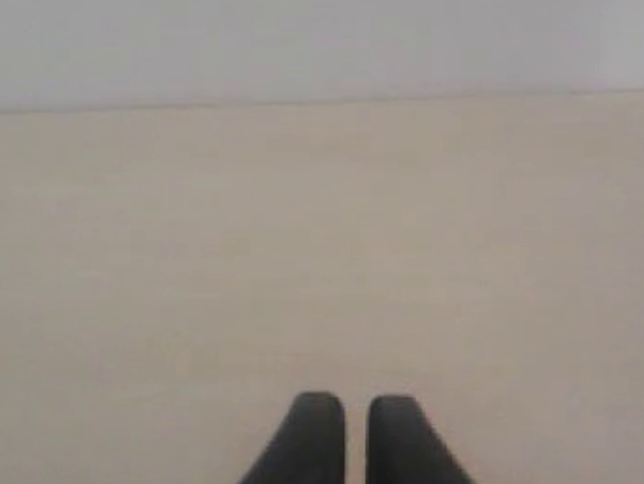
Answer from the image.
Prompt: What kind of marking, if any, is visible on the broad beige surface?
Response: Faint, subtle horizontal streaks

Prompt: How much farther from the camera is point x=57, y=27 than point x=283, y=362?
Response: about 22.9cm

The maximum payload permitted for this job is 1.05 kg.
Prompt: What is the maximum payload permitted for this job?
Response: The maximum payload permitted for this job is 1.05 kg.

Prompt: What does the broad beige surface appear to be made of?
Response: The surface appears to be made of light-coloured wood or a wood-like laminate.

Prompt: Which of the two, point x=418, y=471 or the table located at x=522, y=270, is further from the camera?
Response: the table located at x=522, y=270

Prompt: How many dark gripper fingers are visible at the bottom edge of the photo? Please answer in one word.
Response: Two

